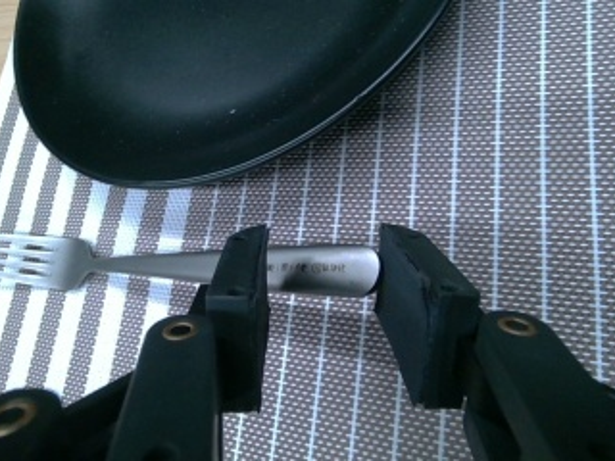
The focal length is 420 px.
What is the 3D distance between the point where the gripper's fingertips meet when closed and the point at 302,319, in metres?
0.039

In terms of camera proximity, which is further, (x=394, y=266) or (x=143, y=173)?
(x=143, y=173)

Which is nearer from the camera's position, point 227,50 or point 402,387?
point 402,387

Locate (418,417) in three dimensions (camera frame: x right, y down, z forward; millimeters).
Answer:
(33, 55, 125)

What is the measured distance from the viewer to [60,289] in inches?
6.96

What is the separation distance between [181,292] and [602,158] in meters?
0.148

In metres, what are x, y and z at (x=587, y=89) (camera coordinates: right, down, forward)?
(0.086, -0.044, 0.132)

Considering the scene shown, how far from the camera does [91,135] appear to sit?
0.170 meters

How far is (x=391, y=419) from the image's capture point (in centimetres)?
12.7

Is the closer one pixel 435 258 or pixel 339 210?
pixel 435 258

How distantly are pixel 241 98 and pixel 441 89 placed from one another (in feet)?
0.245

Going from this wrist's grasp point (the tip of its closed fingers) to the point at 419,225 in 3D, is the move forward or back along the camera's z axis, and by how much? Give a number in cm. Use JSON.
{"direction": "forward", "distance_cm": 2.6}

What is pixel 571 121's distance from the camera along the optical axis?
13.1 cm

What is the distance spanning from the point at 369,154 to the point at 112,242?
0.115m

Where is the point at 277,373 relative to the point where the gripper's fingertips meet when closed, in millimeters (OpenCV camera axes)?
(-14, 42, 28)

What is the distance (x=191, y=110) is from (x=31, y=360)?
0.129 m

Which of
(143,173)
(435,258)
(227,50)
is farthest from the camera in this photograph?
(227,50)

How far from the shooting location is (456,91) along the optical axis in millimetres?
146

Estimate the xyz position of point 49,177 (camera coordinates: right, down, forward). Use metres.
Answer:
(-0.129, -0.026, 0.201)

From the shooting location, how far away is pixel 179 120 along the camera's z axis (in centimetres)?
17.0

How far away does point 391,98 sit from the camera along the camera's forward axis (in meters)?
0.153

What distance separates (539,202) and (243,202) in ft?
0.330

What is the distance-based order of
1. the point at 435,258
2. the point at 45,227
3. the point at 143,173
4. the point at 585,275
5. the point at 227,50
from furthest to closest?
the point at 45,227 > the point at 227,50 > the point at 143,173 > the point at 585,275 > the point at 435,258

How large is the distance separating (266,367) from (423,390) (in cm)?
7.6

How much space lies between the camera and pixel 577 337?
117 millimetres

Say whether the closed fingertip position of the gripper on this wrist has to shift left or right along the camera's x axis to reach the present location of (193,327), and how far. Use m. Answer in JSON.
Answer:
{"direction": "left", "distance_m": 0.023}

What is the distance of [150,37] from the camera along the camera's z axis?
189 millimetres
